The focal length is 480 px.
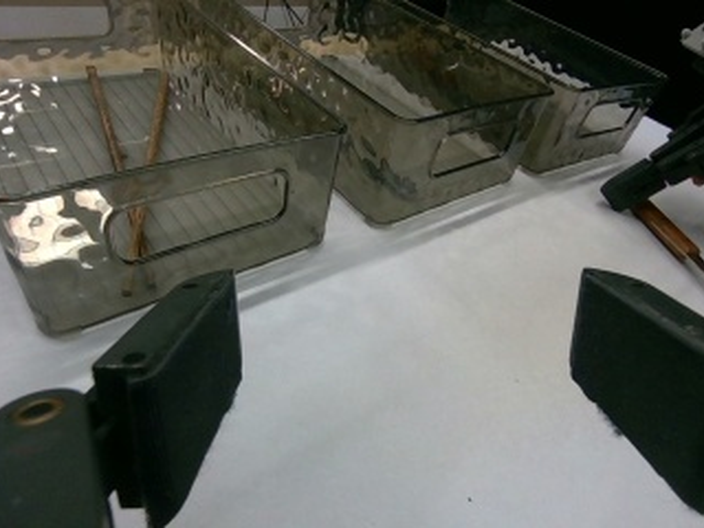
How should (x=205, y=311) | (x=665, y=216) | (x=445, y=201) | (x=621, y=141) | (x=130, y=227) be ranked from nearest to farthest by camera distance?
1. (x=205, y=311)
2. (x=130, y=227)
3. (x=445, y=201)
4. (x=665, y=216)
5. (x=621, y=141)

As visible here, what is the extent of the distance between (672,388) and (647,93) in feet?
1.430

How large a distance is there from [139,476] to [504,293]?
24.9 cm

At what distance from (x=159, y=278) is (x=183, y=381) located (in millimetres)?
166

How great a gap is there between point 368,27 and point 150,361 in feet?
1.646

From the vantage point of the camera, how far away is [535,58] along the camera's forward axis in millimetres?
519

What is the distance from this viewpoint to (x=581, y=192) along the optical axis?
396 mm

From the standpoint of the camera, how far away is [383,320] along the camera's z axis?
252 mm

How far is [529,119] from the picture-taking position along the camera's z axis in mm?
333

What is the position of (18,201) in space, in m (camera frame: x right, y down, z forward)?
(-0.115, -0.022, 0.167)

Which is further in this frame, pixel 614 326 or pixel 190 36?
pixel 190 36

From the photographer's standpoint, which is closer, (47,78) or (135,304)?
(135,304)

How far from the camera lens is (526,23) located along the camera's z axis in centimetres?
51.8

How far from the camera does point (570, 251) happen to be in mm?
327

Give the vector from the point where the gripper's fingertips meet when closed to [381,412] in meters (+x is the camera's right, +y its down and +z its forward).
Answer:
(-0.001, 0.058, 0.098)

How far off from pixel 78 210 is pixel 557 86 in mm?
330

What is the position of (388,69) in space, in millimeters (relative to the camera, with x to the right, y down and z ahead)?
(37, -198, 484)

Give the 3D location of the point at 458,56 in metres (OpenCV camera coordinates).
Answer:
(0.090, -0.175, 0.397)

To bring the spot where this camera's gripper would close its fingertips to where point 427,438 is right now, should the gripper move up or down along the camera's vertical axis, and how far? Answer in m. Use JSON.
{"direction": "down", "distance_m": 0.068}

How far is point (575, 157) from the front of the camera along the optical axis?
416mm

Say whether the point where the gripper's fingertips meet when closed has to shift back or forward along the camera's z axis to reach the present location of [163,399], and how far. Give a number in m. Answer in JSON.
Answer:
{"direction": "back", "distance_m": 0.047}

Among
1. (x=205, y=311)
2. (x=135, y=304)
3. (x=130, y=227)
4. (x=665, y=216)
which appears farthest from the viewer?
(x=665, y=216)

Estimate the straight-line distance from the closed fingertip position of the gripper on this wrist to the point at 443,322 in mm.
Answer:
151

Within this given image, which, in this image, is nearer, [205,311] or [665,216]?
[205,311]

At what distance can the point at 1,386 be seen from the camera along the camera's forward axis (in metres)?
0.192

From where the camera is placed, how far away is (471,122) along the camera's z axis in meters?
0.292

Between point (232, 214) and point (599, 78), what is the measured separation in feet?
1.295
